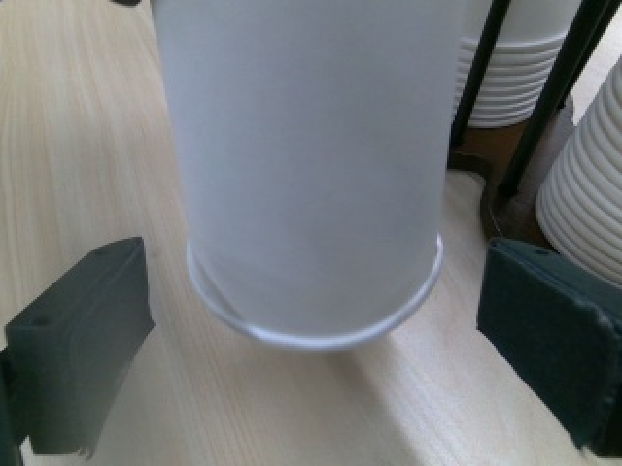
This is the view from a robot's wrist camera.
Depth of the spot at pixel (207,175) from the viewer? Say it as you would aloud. ten centimetres
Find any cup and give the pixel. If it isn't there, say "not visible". (306,166)
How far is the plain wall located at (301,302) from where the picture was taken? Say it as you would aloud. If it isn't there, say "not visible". not visible
